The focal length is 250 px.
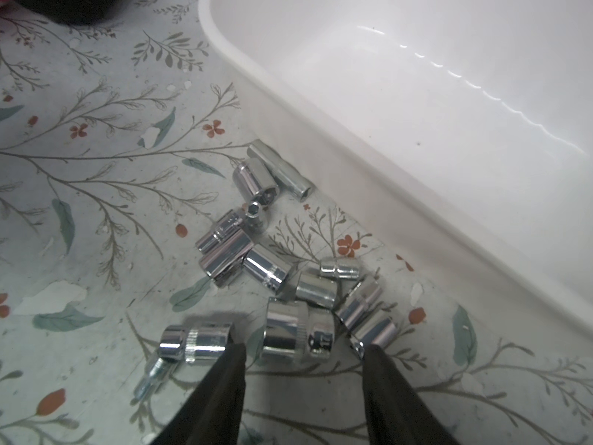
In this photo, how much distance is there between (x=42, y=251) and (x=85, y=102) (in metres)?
0.104

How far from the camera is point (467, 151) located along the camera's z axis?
163 millimetres

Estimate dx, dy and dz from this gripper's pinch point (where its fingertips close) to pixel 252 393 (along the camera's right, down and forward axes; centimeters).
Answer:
(-2.3, 2.4, 1.9)

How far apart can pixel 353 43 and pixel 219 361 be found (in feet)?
0.744

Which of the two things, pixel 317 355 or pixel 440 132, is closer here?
pixel 317 355

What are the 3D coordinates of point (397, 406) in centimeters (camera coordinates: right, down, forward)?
(2.7, 4.5, 6.5)

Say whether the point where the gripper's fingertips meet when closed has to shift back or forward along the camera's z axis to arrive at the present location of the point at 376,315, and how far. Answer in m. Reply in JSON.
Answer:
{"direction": "forward", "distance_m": 0.026}

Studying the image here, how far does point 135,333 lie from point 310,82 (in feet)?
0.602

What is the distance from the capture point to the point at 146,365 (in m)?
0.119

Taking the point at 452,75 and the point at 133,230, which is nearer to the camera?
the point at 133,230

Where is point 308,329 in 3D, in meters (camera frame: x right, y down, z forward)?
(0.005, 0.044, 0.111)

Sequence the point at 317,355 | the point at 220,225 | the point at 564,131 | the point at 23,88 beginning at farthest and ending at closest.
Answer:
the point at 23,88
the point at 564,131
the point at 220,225
the point at 317,355

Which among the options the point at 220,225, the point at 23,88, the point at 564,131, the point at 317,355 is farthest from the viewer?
the point at 23,88

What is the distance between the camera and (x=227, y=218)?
13.6cm

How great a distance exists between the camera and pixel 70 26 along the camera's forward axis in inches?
8.31

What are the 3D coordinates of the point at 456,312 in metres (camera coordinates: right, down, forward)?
(0.084, 0.044, 0.130)

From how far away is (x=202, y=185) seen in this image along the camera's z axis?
0.156 m

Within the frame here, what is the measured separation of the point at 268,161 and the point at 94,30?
0.201 meters

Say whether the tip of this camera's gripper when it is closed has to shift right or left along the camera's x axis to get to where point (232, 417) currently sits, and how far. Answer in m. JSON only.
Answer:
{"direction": "left", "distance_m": 0.024}

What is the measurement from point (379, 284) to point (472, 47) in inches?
6.74

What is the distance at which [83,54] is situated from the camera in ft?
0.652

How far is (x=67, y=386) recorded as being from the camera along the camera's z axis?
0.115 meters

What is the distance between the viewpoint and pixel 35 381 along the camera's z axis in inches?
4.56

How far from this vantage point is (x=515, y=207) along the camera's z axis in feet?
0.489

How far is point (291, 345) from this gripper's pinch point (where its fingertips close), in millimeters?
14

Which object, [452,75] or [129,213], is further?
[452,75]

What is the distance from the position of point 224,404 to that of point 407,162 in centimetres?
15.4
